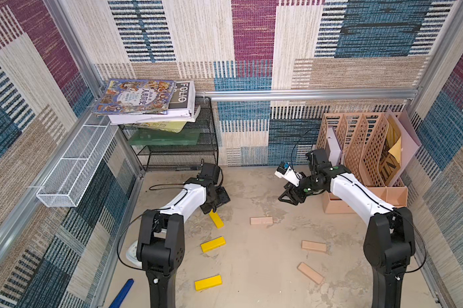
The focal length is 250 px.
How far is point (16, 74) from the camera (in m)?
0.62
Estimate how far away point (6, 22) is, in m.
0.59
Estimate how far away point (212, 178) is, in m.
0.82
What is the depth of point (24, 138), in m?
0.64
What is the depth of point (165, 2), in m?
0.73
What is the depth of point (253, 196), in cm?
112.1
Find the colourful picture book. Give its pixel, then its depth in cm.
(124, 96), 82.8 cm
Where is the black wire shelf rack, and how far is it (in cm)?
(156, 146), 116.2 cm
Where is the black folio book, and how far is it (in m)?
(182, 108), 0.815 m
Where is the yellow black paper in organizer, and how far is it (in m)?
(390, 162), 1.008 m
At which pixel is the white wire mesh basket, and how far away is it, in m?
(66, 182), 0.725 m
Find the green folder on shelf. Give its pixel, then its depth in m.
(137, 136), 1.014 m
